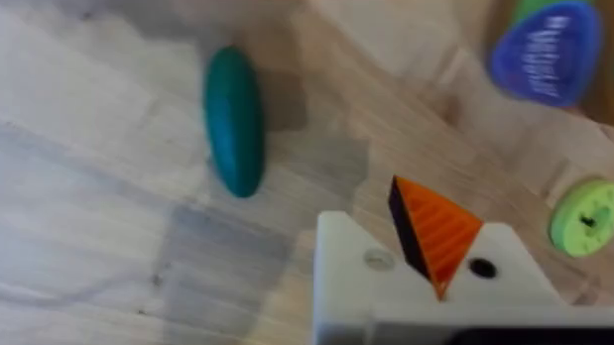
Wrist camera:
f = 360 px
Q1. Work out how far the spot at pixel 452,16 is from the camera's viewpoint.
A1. Maybe 25.4 centimeters.

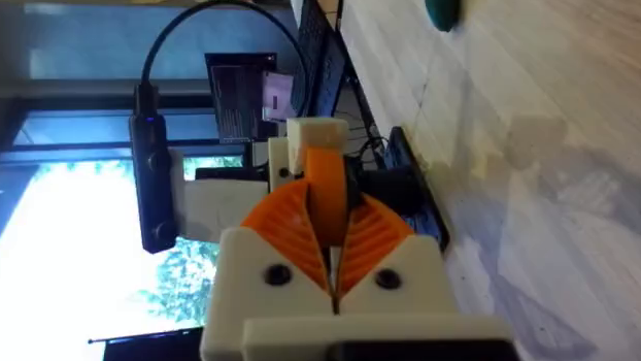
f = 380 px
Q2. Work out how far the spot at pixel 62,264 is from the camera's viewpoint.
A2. Maybe 304.1 centimeters.

